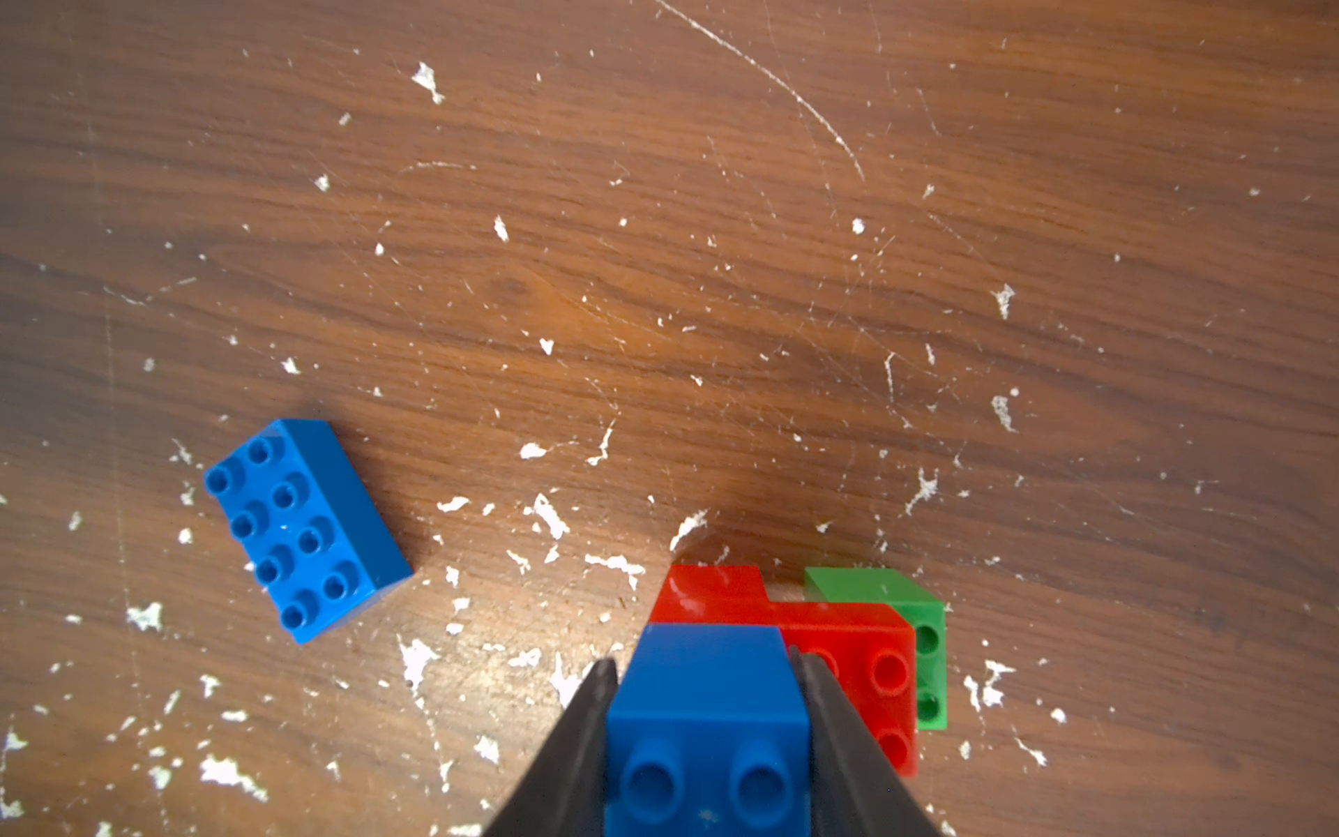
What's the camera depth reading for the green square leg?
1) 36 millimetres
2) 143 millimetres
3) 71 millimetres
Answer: 2) 143 millimetres
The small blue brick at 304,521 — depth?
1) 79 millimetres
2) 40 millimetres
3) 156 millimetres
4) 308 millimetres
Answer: 3) 156 millimetres
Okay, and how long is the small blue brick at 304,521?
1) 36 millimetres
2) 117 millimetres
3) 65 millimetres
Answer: 3) 65 millimetres
